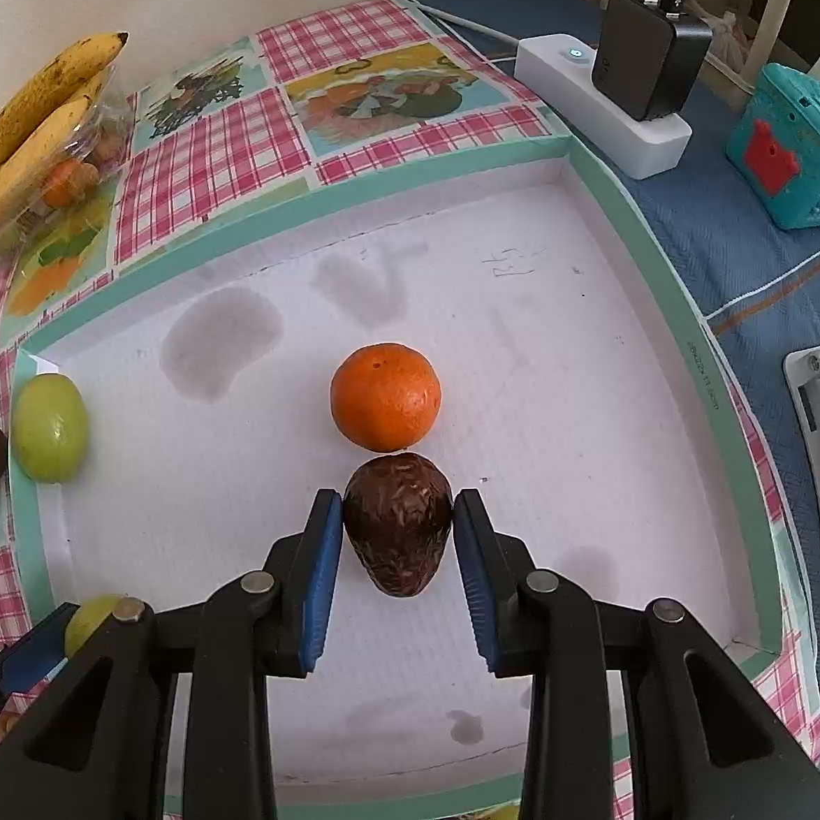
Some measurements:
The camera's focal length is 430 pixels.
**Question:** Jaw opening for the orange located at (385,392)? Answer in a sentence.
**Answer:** Measured across, the orange located at (385,392) comes to 3.4 cm.

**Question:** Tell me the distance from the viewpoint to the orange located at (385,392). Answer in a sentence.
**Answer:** The orange located at (385,392) has a depth from the camera of 12.7 cm.

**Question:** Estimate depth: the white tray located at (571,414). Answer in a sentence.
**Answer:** From the viewpoint of this photo, the white tray located at (571,414) is 14.7 cm away.

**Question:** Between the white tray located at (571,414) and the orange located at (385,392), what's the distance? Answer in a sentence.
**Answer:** The direct distance between the white tray located at (571,414) and the orange located at (385,392) works out to 7.0 cm.

